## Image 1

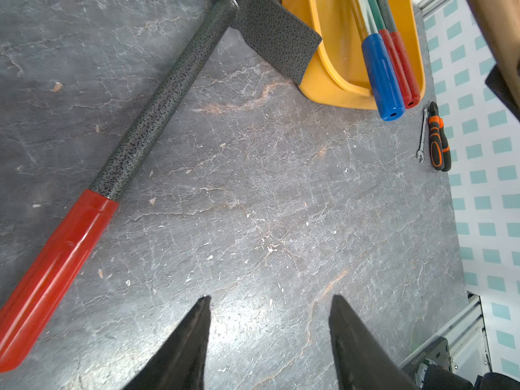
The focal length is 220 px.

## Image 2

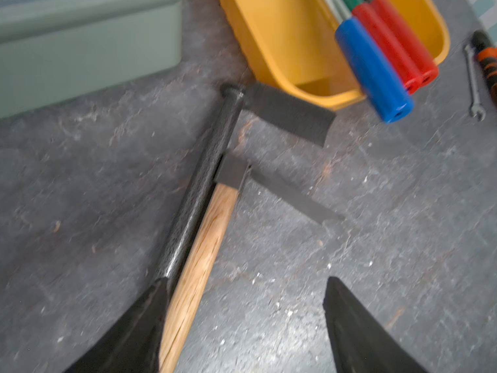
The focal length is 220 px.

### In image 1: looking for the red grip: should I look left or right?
Left

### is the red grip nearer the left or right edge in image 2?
Right

